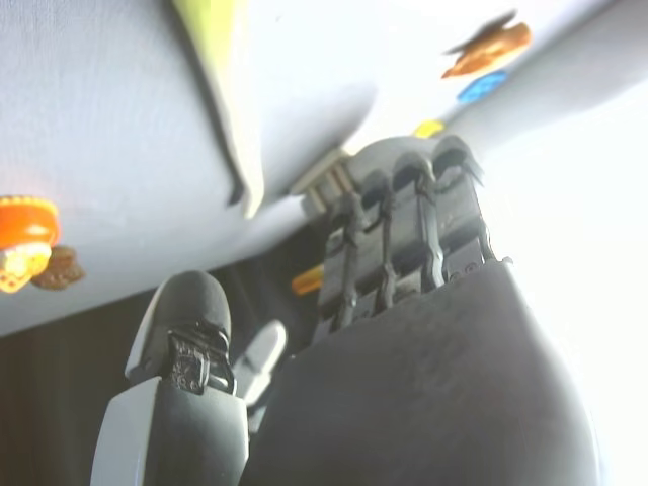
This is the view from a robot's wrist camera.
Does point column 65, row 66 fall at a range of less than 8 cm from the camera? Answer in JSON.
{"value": false}
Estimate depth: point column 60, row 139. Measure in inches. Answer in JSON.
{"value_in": 7.1}
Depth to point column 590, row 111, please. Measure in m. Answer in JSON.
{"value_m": 0.386}
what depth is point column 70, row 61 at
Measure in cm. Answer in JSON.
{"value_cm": 14.0}
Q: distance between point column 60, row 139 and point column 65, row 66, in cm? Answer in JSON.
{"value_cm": 5.6}
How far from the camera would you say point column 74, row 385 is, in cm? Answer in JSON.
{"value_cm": 57.8}
